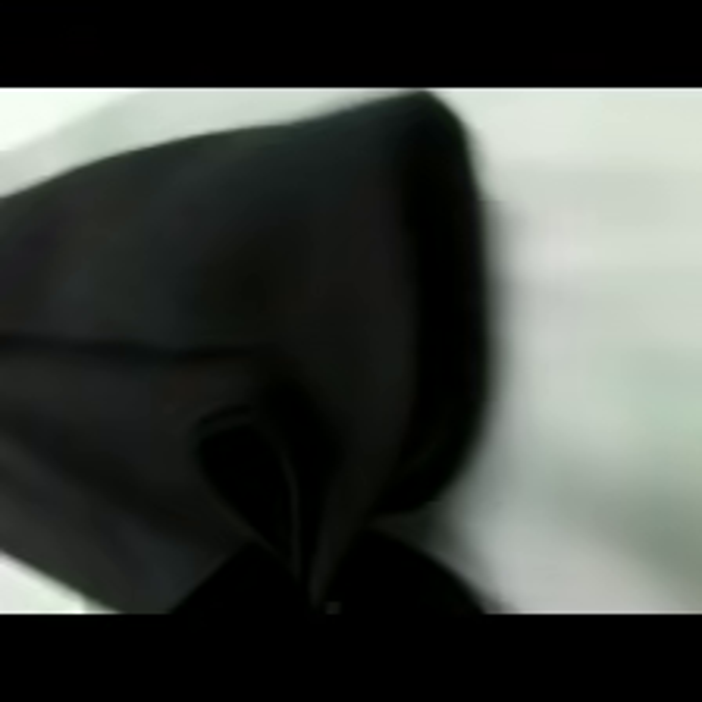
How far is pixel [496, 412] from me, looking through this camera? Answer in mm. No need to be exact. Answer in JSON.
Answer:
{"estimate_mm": 158}
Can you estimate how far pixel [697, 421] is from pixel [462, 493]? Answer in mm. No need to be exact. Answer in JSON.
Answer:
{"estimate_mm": 58}
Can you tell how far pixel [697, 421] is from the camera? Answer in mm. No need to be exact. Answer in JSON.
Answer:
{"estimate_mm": 129}
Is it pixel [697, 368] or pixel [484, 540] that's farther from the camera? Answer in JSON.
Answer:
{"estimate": "pixel [484, 540]"}
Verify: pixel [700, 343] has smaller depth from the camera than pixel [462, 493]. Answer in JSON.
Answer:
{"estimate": true}
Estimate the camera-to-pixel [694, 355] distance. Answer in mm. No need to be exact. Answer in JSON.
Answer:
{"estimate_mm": 126}
